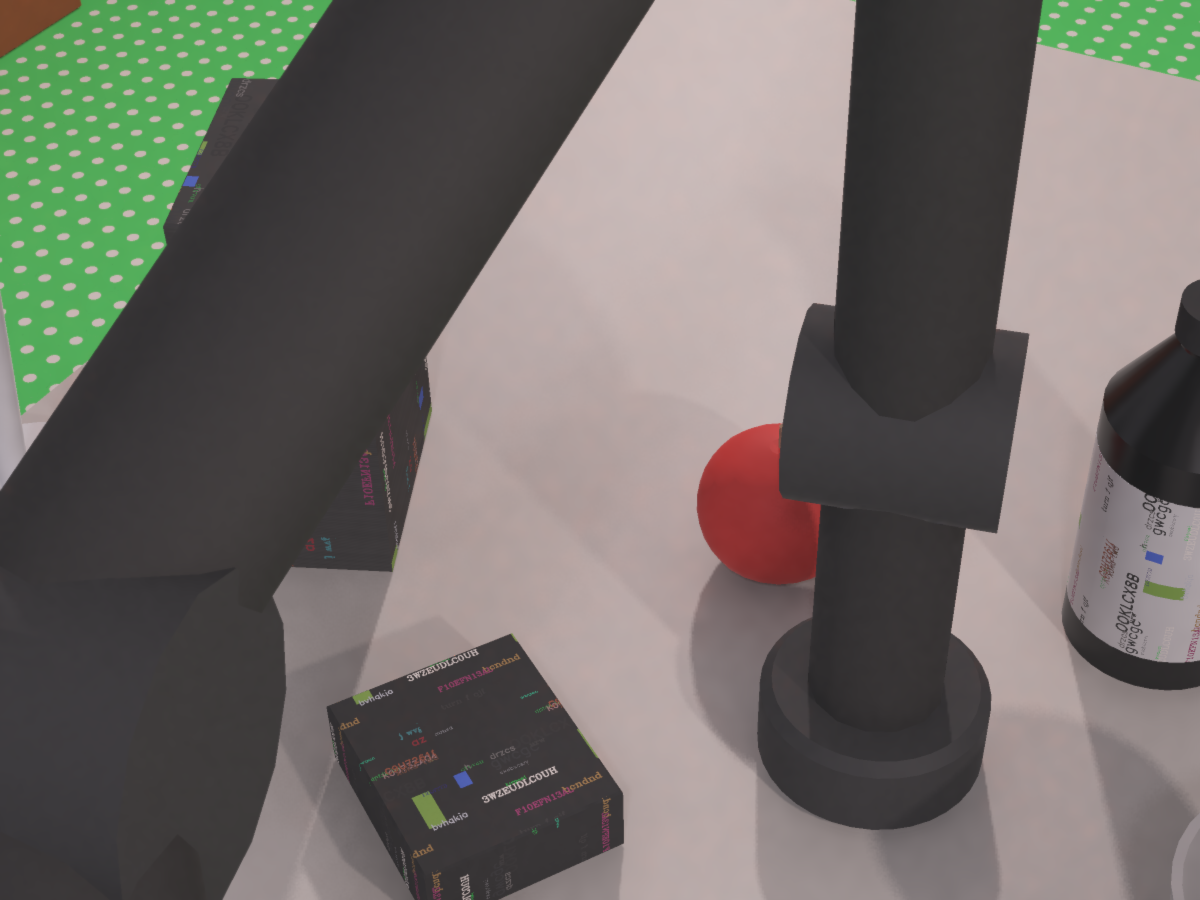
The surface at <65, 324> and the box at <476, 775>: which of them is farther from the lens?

The surface at <65, 324>

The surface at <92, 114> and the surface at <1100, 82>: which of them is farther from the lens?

The surface at <92, 114>

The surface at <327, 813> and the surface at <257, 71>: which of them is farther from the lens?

The surface at <257, 71>

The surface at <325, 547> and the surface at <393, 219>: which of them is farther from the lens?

The surface at <325, 547>

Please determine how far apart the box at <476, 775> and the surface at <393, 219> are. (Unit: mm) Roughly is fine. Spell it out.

Three hundred sixty-five millimetres

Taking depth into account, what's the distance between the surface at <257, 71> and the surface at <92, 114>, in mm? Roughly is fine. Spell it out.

Two hundred thirty-five millimetres

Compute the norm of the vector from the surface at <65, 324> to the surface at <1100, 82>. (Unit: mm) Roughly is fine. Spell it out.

One thousand four hundred ninety-one millimetres

